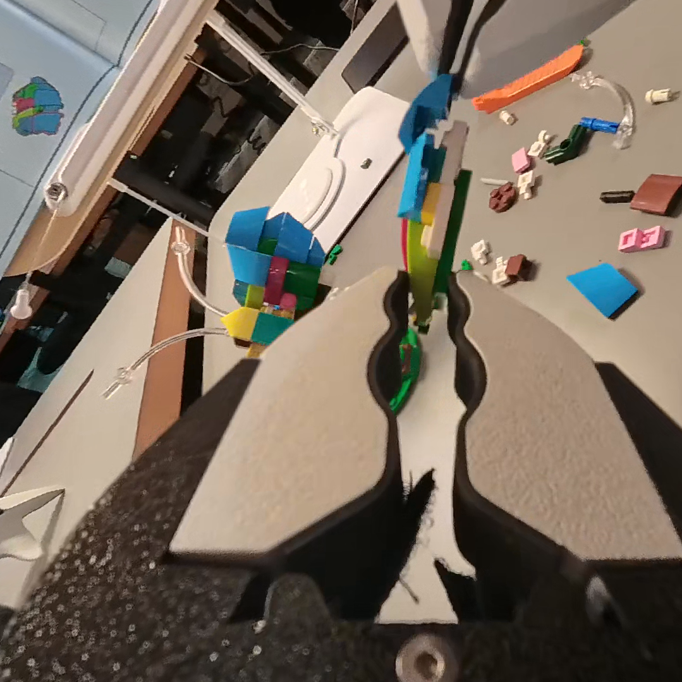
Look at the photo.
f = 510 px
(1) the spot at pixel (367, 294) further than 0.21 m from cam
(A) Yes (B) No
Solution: B
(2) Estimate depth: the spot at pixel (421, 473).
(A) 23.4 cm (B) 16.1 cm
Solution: A
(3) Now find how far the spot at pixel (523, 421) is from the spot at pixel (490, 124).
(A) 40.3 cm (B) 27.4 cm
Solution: B
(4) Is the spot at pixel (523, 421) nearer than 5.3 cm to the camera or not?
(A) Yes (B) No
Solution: B
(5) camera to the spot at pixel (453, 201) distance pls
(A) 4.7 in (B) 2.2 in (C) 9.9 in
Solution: A
